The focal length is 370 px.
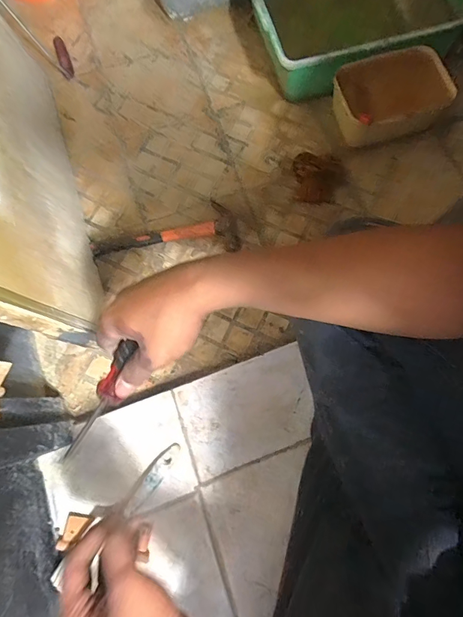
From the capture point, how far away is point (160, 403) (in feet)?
1.92

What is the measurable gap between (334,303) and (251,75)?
0.66 meters

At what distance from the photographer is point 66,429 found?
0.57 m

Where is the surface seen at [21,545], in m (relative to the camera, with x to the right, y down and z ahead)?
(-0.252, 0.282, 0.493)

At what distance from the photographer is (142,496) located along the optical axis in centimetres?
54.2

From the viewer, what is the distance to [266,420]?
22.31 inches

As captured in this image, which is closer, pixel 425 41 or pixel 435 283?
pixel 435 283

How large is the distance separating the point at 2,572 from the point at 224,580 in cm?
26.7

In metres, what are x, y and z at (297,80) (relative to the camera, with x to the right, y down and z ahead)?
(0.124, -0.424, 0.632)

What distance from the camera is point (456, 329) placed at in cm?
29.2

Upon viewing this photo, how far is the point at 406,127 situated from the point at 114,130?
56.8cm

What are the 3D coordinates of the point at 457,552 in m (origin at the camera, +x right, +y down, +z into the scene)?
(0.231, 0.244, 0.384)

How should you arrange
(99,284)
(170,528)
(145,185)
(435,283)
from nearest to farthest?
1. (435,283)
2. (170,528)
3. (99,284)
4. (145,185)

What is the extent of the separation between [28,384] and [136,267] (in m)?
0.24

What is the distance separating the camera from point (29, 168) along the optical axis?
0.54 metres

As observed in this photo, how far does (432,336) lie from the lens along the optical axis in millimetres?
300

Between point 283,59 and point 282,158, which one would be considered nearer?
point 283,59

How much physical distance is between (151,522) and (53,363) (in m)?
0.29

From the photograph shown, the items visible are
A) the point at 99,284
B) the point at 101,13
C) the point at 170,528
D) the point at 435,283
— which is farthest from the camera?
the point at 101,13

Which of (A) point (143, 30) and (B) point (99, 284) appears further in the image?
(A) point (143, 30)

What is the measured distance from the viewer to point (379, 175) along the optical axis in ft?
2.14

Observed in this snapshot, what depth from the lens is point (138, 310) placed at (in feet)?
1.00

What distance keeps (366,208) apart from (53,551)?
720 mm
